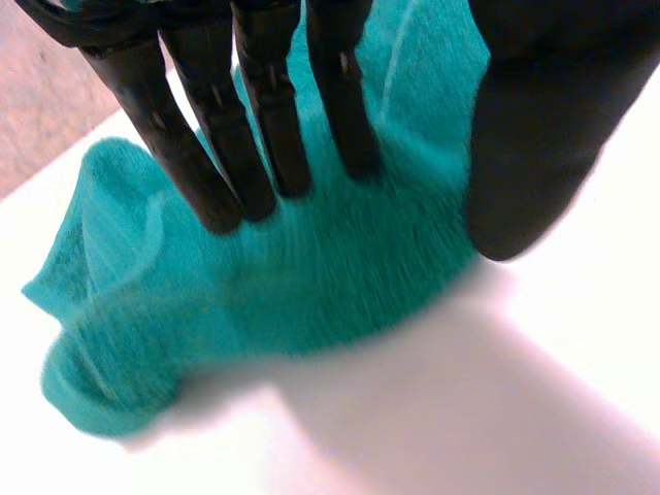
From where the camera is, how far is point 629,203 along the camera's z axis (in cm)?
18.2

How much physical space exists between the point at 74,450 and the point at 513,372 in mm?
242

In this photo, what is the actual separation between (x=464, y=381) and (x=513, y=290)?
0.05 metres

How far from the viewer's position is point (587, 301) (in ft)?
0.54

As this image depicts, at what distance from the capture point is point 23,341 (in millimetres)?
323

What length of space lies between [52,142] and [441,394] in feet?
2.03

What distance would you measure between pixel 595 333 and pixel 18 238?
1.822ft

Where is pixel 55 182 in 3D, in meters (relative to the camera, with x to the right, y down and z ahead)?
(-0.360, -0.090, 0.524)

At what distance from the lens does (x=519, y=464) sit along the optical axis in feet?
0.47

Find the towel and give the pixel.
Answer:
(309,279)

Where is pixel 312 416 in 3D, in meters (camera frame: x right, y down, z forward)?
(-0.008, 0.074, 0.181)

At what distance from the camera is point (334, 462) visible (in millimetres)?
167

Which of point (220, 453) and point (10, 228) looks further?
point (10, 228)

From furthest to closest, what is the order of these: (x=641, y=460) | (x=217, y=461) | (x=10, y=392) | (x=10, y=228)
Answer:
(x=10, y=228) > (x=10, y=392) > (x=217, y=461) > (x=641, y=460)

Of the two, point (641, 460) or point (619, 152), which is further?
point (619, 152)

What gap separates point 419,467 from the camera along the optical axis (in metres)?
0.15

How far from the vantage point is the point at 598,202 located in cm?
18.6

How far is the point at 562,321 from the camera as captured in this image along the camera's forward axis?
0.541 ft
